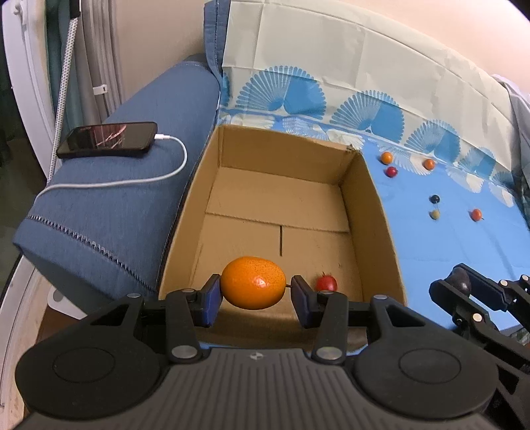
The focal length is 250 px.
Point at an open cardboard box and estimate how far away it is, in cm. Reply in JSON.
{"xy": [368, 212], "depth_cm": 38.2}
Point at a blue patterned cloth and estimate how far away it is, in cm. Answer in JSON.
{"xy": [447, 245], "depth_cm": 48.2}
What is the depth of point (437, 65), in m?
0.533
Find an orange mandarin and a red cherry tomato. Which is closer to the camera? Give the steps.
Orange mandarin: pixel (253, 283), depth ≈ 12.9 cm
Red cherry tomato: pixel (326, 283), depth ≈ 33.7 cm
Comparison: 12.9 < 33.7
Closer: orange mandarin
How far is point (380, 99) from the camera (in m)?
0.644
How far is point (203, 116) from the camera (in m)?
0.504
